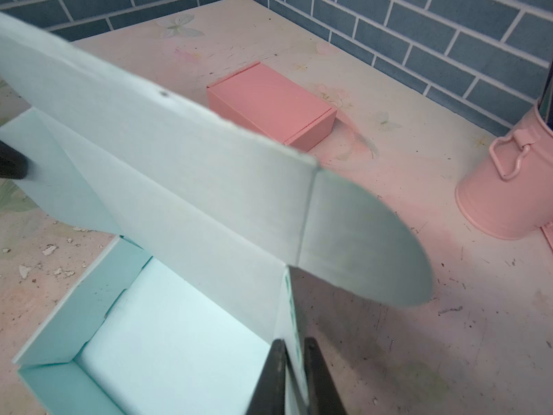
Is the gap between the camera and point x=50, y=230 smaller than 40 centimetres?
yes
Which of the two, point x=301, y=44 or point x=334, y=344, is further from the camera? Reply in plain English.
Measured from the camera, the farther of point x=301, y=44 and point x=334, y=344 is point x=301, y=44.
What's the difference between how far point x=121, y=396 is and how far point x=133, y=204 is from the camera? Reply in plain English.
Point x=121, y=396 sits deeper in the scene than point x=133, y=204, by 4.6 centimetres.
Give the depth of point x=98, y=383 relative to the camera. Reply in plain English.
The z-distance from the camera to point x=98, y=383 is 19.4 centimetres.
